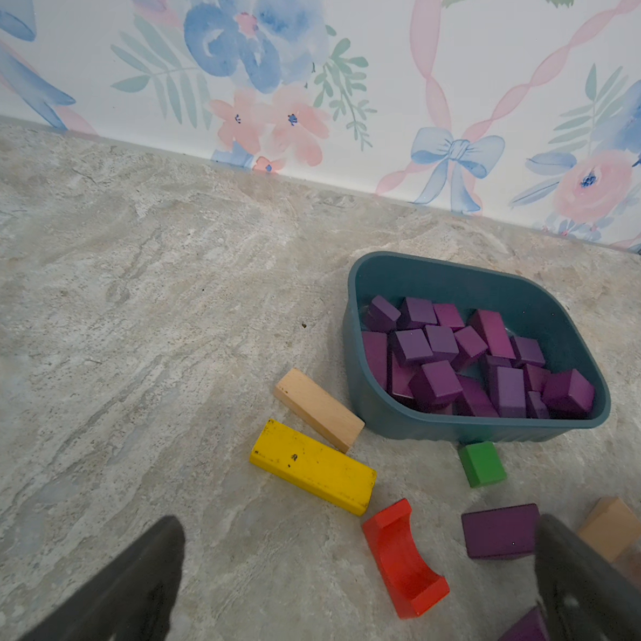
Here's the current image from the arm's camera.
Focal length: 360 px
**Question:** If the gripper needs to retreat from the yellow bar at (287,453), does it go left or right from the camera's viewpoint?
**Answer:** right

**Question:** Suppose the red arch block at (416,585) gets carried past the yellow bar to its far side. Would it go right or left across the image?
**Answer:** left

